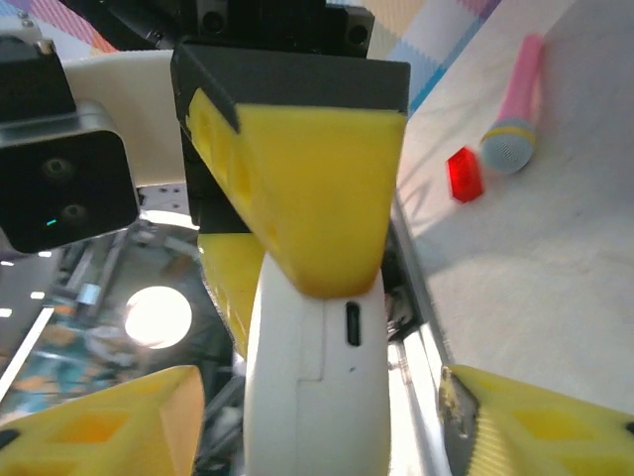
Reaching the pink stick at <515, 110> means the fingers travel 0.206 meters to the right, 0.016 meters up and 0.349 meters forward.
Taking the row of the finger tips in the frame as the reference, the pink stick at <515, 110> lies above it.
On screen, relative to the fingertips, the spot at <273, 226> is higher.
